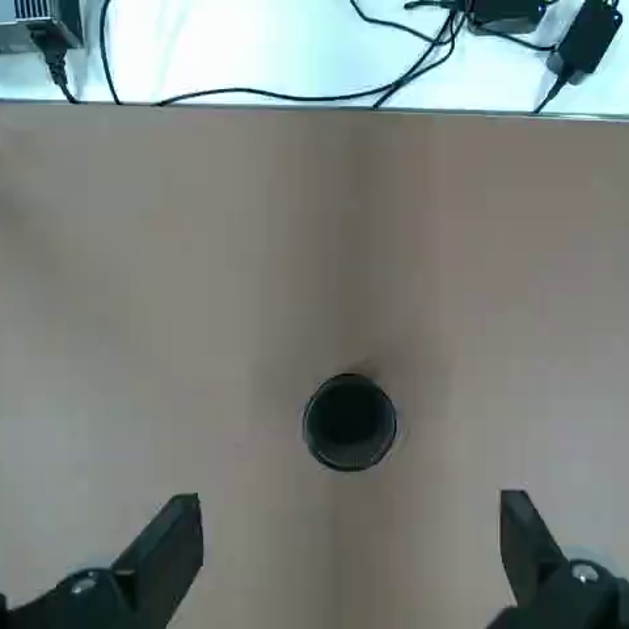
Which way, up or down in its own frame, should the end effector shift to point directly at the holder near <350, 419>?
Down.
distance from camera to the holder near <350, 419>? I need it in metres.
Approx. 0.555 meters.
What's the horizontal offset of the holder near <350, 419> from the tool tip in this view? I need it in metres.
Left: 0.028 meters.
